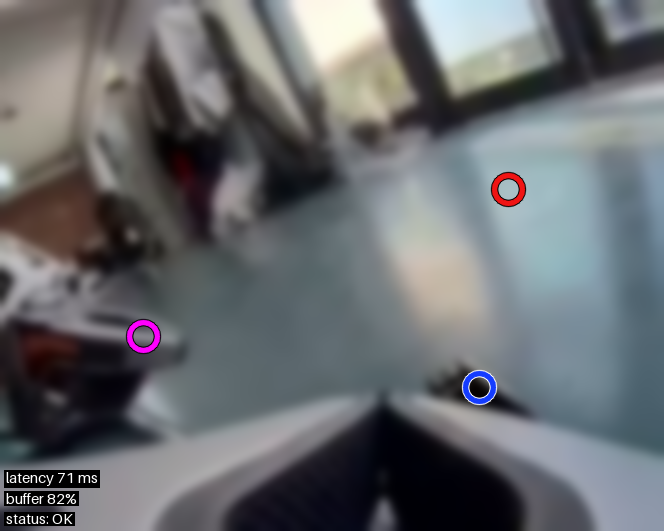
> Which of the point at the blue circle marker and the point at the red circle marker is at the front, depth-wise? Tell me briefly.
the point at the blue circle marker
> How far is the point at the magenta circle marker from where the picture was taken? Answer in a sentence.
The camera is 0.268m from the point at the magenta circle marker.
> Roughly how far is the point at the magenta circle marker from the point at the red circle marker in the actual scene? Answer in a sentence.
I get 0.701m.
